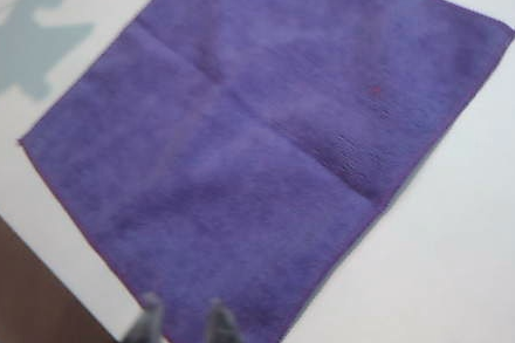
- How much reach is still needed along the approach axis to get level with the cloth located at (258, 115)?
1: 523 mm
2: 135 mm
3: 266 mm
4: 69 mm
- 3
- Align with the cloth: left or right?
1: left
2: right
- 2
